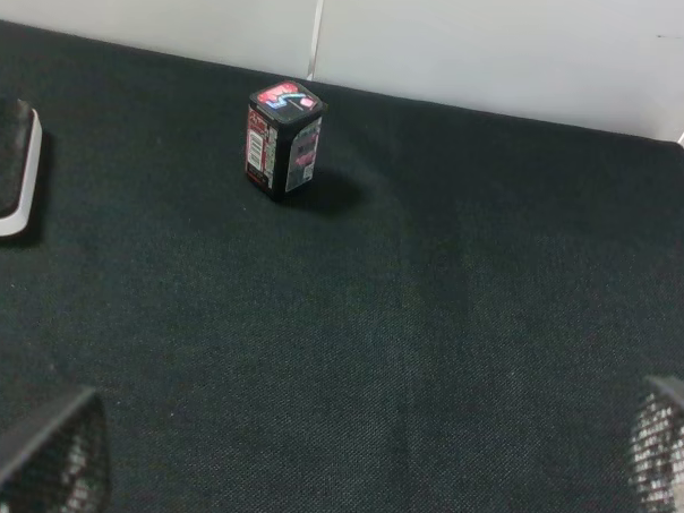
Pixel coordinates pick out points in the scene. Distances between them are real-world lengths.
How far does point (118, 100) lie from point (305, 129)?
0.188m

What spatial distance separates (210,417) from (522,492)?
190 mm

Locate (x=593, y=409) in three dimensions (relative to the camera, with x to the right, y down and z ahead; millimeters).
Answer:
(167, 101, 458)

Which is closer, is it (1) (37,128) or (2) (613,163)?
(1) (37,128)

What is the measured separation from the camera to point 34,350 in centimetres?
41.8

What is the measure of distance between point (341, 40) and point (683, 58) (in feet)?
1.087

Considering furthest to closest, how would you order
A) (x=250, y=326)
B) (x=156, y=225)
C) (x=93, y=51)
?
(x=93, y=51), (x=156, y=225), (x=250, y=326)

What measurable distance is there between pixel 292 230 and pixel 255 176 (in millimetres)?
59

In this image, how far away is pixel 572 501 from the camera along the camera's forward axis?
0.412 metres

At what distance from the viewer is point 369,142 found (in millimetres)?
618

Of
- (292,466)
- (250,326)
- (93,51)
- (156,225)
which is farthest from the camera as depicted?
(93,51)

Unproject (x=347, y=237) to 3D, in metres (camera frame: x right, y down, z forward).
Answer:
(0.004, -0.015, 0.528)

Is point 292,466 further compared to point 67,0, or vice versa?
point 67,0

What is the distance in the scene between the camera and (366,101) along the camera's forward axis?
0.664 metres

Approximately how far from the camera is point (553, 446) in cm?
43.4

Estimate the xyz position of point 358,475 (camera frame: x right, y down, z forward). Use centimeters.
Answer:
(0.9, 12.6, 39.9)

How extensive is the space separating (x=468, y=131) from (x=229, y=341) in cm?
33.6

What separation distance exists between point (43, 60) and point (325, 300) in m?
0.350

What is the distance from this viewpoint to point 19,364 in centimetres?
41.1

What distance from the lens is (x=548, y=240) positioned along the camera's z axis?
567mm

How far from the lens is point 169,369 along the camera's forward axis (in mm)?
424

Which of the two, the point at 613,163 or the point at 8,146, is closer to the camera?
the point at 8,146

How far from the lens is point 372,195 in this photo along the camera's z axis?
568mm
